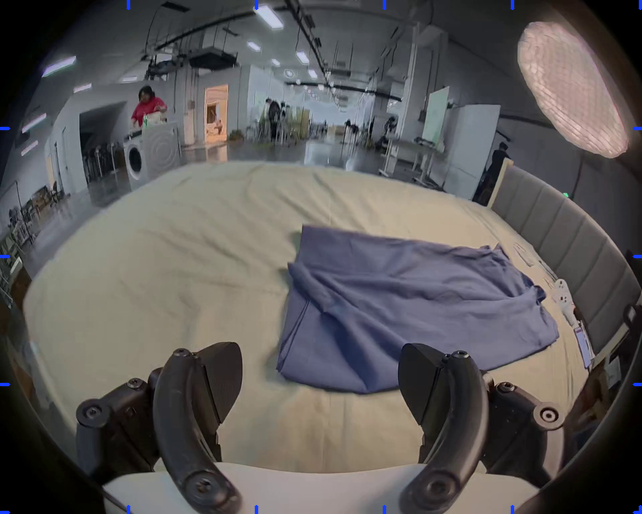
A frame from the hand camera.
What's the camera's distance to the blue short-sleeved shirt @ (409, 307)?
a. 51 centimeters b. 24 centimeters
b

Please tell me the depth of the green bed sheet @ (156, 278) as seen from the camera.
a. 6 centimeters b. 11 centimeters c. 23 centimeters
c

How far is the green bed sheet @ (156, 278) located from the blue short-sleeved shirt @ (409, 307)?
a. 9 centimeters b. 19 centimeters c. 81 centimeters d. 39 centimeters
d

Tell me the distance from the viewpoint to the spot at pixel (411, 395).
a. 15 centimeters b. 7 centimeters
b

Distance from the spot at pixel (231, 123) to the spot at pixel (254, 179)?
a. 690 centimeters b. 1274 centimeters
a

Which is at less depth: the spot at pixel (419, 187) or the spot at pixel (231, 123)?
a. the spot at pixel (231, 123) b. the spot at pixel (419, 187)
b

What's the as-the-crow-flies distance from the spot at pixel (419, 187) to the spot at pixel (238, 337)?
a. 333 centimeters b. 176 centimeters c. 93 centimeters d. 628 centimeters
c

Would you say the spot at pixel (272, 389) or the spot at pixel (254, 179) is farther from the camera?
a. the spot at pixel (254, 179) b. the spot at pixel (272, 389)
a

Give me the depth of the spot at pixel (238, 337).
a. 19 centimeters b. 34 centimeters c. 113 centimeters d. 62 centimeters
a

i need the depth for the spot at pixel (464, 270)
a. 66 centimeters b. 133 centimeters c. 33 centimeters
c

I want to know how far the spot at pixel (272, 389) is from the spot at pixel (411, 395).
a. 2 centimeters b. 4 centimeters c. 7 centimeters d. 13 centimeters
d

